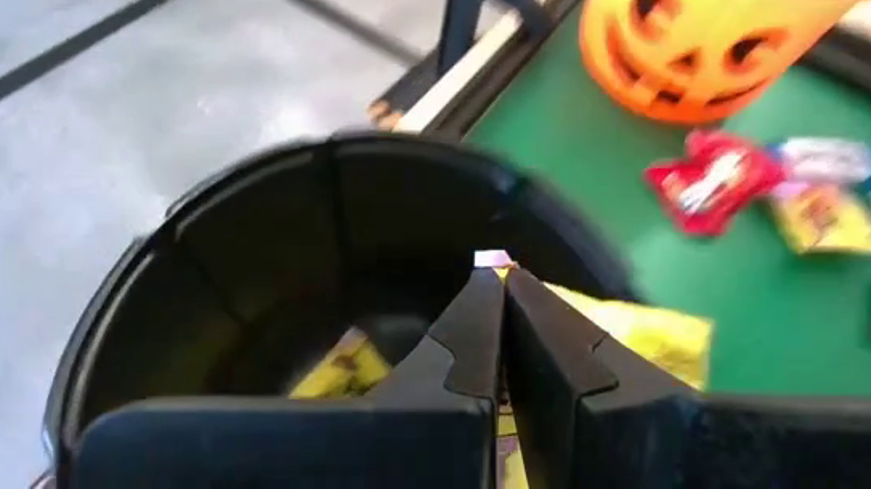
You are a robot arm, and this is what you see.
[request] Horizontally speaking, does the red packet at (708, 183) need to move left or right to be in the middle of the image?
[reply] left
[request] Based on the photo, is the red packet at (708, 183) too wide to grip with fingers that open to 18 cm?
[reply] no
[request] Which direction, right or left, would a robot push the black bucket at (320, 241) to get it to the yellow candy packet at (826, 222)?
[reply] right
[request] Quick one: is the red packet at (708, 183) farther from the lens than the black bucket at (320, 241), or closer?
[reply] farther
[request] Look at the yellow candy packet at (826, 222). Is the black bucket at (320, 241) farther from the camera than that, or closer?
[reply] closer
